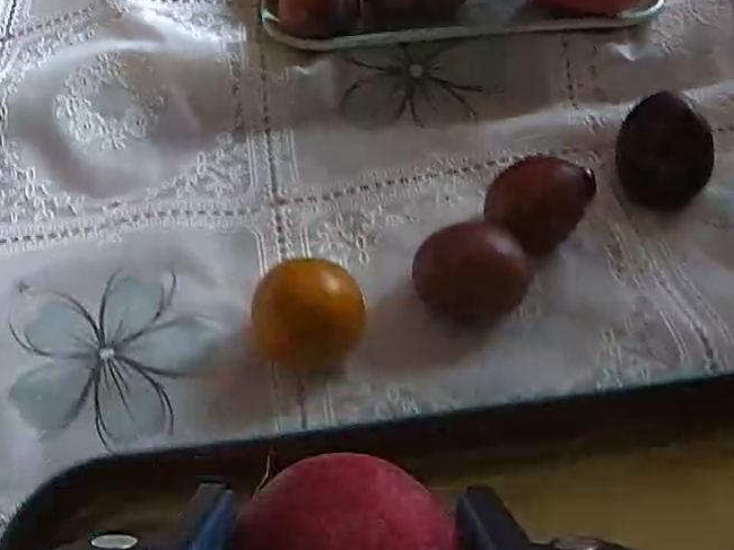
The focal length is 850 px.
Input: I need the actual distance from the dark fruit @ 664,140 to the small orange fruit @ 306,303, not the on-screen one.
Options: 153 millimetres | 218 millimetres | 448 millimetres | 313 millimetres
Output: 153 millimetres
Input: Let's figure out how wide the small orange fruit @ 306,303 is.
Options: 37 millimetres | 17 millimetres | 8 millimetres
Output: 37 millimetres
